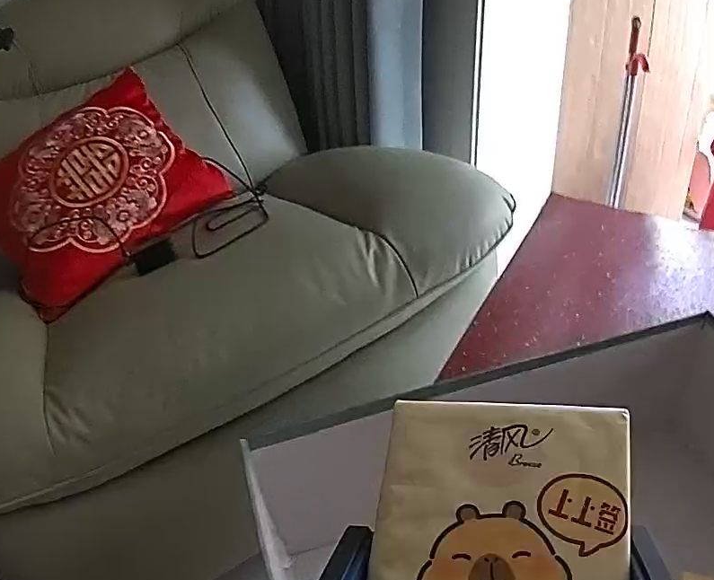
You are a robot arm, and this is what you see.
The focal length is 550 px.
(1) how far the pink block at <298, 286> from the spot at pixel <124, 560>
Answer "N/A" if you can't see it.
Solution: N/A
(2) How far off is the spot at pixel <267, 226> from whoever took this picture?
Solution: 0.823 m
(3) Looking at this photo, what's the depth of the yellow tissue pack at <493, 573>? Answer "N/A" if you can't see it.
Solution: 0.088 m
